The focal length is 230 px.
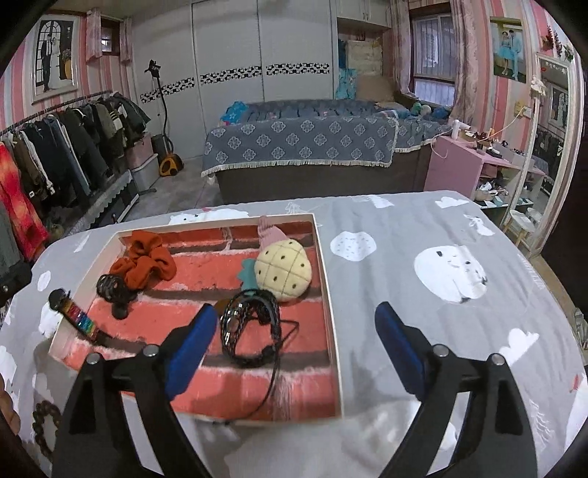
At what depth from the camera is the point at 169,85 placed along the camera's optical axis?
232.3 centimetres

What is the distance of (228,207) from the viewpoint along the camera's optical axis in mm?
380

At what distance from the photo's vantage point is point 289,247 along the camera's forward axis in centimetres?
22.3

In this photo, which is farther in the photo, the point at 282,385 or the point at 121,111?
the point at 121,111

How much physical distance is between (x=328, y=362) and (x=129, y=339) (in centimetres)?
21.5

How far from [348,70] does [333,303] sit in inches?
141.97

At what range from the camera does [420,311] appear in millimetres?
198

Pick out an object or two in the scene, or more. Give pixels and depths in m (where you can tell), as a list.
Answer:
- pink side table (463, 166): 1.181 m
- bracelets (250, 327)
- scrunchie (143, 263): 0.235 m
- tray (325, 294): 0.202 m
- clip (114, 291): 0.195 m
- grey tablecloth (441, 265): 0.241 m

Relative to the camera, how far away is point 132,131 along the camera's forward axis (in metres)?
1.701

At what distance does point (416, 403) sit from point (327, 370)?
84 millimetres

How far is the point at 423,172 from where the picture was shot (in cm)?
159.7

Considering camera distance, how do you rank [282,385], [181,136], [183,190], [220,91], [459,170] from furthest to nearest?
[181,136], [220,91], [183,190], [459,170], [282,385]

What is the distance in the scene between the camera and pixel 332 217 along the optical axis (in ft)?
1.113

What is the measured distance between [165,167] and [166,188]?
1.720 ft

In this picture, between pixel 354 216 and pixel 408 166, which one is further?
pixel 408 166

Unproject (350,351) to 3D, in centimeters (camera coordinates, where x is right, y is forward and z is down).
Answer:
(4.9, 17.8, 9.6)

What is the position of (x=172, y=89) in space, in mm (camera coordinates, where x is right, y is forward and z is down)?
(-1754, 2373, -2184)

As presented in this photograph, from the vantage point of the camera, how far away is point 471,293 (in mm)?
202
